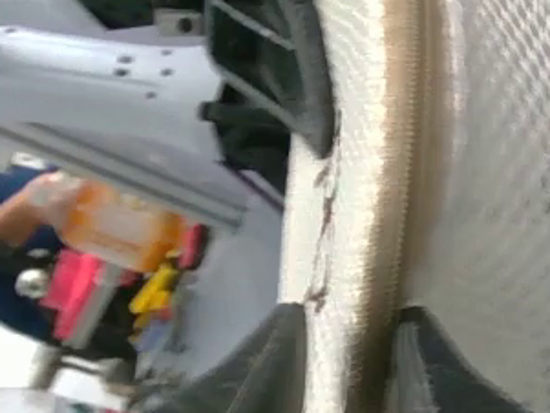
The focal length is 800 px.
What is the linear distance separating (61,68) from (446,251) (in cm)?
42.5

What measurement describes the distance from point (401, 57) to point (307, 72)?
0.267ft

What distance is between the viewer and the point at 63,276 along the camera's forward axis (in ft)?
4.885

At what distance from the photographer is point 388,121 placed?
153 millimetres

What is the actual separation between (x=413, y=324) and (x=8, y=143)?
31.09 inches

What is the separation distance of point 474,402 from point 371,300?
0.058 metres

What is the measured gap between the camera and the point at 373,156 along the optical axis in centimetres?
15.4

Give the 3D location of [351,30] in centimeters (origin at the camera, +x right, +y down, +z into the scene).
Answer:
(1.9, -4.3, 19.6)

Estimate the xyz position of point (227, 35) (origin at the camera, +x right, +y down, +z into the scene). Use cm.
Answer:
(-1.6, -6.0, 28.4)

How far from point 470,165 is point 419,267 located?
0.074 ft

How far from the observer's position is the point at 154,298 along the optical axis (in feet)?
3.524

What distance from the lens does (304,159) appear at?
26.3 cm

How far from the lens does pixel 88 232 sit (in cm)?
112.1

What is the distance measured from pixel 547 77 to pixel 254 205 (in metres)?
0.740

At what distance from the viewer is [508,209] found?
0.502 feet

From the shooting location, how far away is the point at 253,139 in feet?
1.669

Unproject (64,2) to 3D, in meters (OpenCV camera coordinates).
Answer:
(-0.105, -0.104, 0.425)

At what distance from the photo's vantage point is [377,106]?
0.157 m
